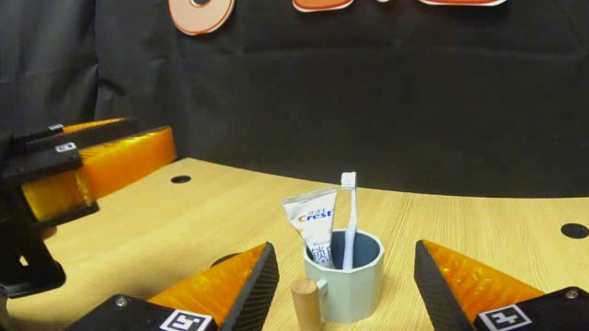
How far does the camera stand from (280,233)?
18.89 inches

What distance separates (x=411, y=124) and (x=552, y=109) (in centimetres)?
26.2

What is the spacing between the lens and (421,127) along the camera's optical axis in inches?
19.38

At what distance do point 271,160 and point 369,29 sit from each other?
1.383 ft

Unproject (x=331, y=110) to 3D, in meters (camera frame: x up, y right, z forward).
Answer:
(0.122, 0.073, 0.571)

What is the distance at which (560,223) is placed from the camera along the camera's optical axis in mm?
337

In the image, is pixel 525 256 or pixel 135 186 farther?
pixel 135 186

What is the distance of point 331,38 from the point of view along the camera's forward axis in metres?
0.49

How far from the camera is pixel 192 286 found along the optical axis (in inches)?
4.45

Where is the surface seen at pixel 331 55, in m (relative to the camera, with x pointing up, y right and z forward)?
(0.229, 0.065, 0.508)

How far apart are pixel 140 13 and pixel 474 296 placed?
1.00 m

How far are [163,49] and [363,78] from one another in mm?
619

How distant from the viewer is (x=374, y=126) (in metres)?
0.54

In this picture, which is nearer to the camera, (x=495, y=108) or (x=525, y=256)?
(x=525, y=256)

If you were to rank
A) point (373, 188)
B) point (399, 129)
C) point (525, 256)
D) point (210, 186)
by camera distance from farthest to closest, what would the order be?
point (210, 186) → point (373, 188) → point (399, 129) → point (525, 256)

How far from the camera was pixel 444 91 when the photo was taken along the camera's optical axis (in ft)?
1.42

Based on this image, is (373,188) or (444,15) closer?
(444,15)

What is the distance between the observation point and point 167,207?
59.6 centimetres

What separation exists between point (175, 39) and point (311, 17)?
44.0 centimetres

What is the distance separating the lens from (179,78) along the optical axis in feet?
2.55

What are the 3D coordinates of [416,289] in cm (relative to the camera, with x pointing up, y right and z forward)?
(-17.3, 13.5, 30.3)

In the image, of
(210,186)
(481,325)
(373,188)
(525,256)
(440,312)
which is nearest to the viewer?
(481,325)

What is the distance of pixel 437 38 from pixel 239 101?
0.47m
